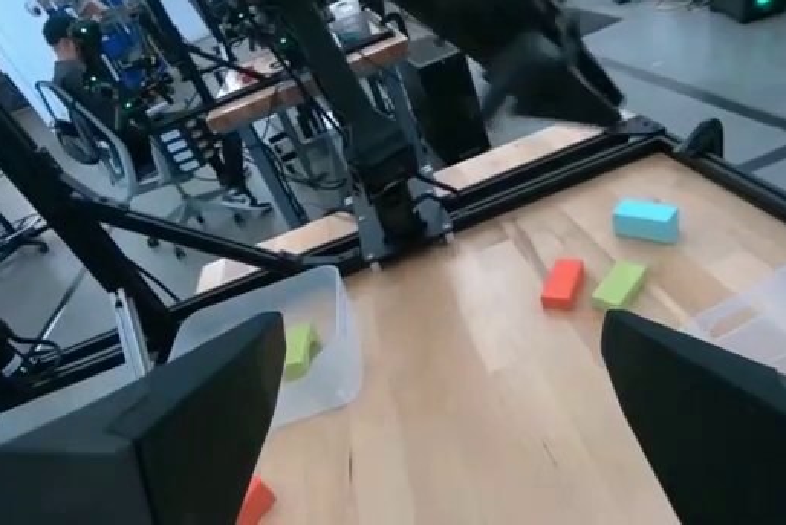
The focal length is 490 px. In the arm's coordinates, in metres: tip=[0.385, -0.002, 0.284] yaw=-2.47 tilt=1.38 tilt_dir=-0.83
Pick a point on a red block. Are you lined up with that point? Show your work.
Red block: pixel (558, 294)
Going straight down, the gripper lands: below the image
Gap right in the image ~ 0.055 m
Gap up in the image ~ 0.307 m
Image right, in the arm's axes = (cos(yaw), sin(yaw)) = (cos(-2.47), sin(-2.47)) = (-0.783, -0.622)
Image up, in the arm's axes = (-sin(yaw), cos(yaw)) = (0.622, -0.783)
Move = gap right * image right + gap up * image up = 0.055 * (-0.783, -0.622) + 0.307 * (0.622, -0.783) = (0.148, -0.275) m
New position = tip + move = (0.385, -0.002) + (0.148, -0.275) = (0.533, -0.277) m
Length of the move = sqrt(0.148**2 + (-0.275)**2) = 0.312 m
Lined up (within 0.02 m)? 0.312 >= 0.02, so no
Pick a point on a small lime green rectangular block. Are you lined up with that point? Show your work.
Small lime green rectangular block: pixel (620, 286)
Going straight down, the gripper lands: below the image
Gap right in the image ~ 0.112 m
Gap up in the image ~ 0.297 m
Image right, in the arm's axes = (cos(yaw), sin(yaw)) = (cos(-2.47), sin(-2.47)) = (-0.783, -0.622)
Image up, in the arm's axes = (-sin(yaw), cos(yaw)) = (0.622, -0.783)
Move = gap right * image right + gap up * image up = 0.112 * (-0.783, -0.622) + 0.297 * (0.622, -0.783) = (0.097, -0.302) m
New position = tip + move = (0.385, -0.002) + (0.097, -0.302) = (0.482, -0.304) m
Length of the move = sqrt(0.097**2 + (-0.302)**2) = 0.317 m
Lined up (within 0.02 m)? 0.317 >= 0.02, so no
